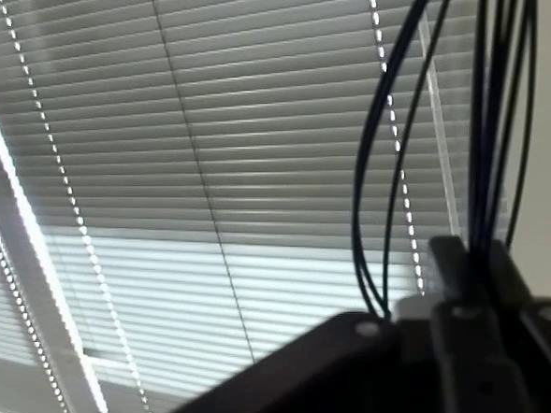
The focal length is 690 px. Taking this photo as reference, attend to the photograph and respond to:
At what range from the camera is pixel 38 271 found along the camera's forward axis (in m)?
1.541

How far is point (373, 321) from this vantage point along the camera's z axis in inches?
4.73

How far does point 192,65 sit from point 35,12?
328mm

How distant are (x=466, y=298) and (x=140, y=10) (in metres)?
1.023

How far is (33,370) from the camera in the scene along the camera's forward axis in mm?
1741

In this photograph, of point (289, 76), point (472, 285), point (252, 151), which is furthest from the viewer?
point (252, 151)

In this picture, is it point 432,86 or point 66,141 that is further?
point 66,141

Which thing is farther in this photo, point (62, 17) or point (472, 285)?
point (62, 17)

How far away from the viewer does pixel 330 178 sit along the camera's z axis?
3.322 ft

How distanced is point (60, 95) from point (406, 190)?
659 millimetres

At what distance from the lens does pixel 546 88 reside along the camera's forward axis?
772mm

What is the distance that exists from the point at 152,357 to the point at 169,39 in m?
0.694

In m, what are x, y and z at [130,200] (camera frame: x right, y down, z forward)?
(-0.258, -0.011, 1.277)

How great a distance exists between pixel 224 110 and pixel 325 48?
0.212m

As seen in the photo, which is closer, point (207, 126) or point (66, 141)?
point (207, 126)

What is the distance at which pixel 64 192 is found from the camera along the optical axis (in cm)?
137.3

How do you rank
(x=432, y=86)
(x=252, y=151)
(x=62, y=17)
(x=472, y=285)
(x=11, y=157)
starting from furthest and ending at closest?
(x=11, y=157)
(x=62, y=17)
(x=252, y=151)
(x=432, y=86)
(x=472, y=285)

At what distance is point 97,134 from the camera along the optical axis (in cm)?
124.7

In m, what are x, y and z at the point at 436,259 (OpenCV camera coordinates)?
(0.038, 0.012, 0.157)

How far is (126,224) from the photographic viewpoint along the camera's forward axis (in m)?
1.313

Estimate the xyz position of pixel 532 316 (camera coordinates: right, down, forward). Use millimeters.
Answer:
(47, 20, 122)

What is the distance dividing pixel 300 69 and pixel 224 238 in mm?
356

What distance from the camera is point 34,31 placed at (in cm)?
122.5
